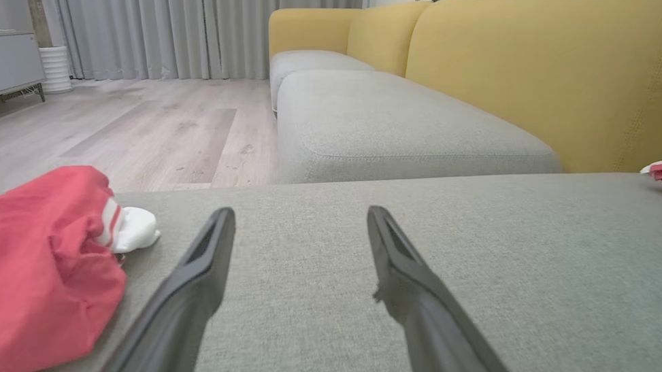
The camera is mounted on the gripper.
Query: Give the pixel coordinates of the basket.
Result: This photo doesn't show any basket.
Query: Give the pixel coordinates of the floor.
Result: [135, 128]
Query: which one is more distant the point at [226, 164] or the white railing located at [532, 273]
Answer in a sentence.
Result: There isn't a white railing in this view.
